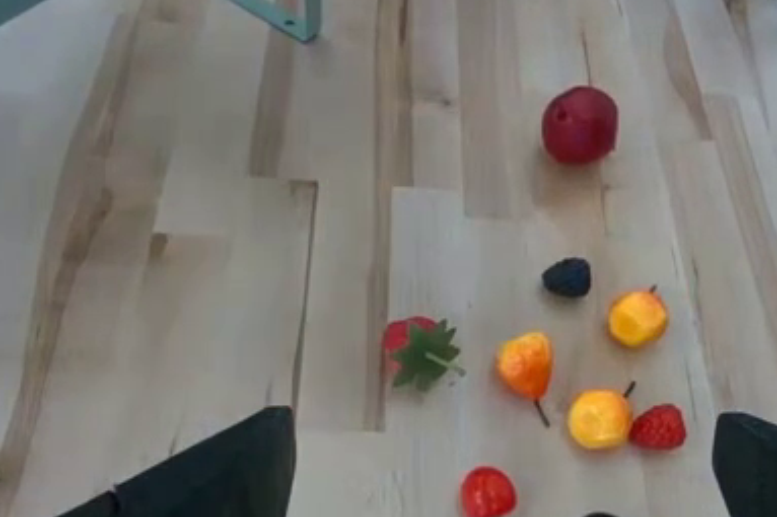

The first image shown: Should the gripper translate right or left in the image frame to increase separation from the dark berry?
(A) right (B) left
B

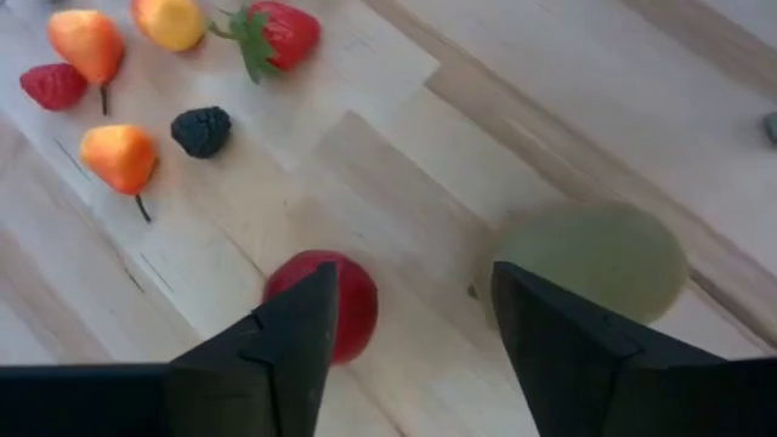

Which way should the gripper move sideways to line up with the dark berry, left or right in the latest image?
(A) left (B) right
A

